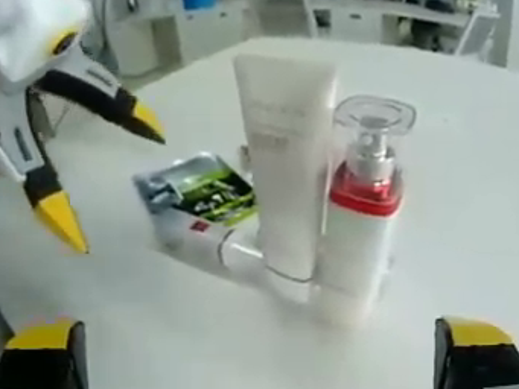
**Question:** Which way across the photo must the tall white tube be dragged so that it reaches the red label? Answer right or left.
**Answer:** left

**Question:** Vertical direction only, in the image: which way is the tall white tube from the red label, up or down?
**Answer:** up

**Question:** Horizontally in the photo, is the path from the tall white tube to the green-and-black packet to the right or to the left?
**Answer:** left

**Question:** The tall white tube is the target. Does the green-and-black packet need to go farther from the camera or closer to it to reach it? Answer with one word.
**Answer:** closer

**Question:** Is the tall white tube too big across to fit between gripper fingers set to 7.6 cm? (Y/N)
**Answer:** N

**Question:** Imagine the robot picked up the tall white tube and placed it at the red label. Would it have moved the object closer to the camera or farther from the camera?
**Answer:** farther

